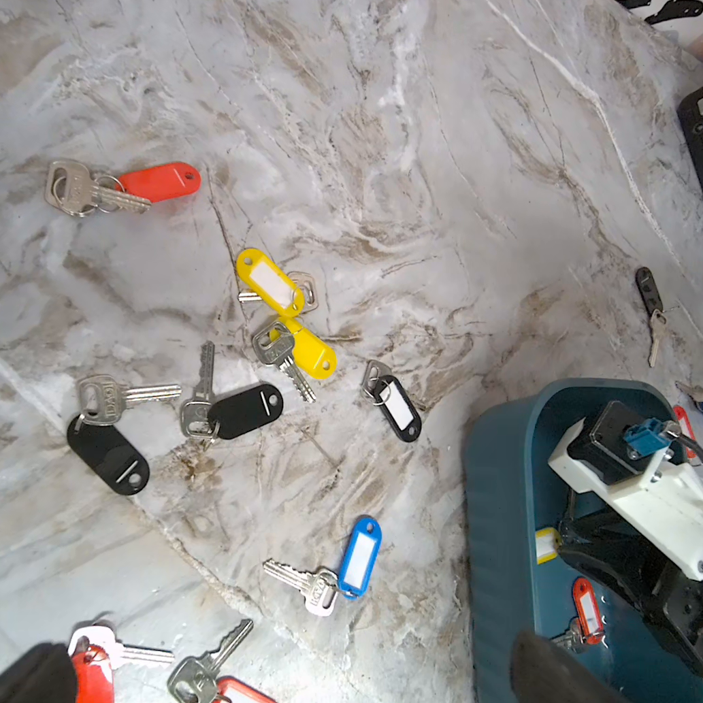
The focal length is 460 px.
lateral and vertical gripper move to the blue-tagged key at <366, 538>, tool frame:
4.6cm to the right and 11.6cm down
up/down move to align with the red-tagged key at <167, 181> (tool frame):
7.6cm up
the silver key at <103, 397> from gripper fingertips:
18.4cm
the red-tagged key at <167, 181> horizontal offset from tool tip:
7.2cm to the left
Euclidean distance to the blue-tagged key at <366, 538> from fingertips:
20.5cm
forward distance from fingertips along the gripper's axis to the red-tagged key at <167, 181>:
22.3cm
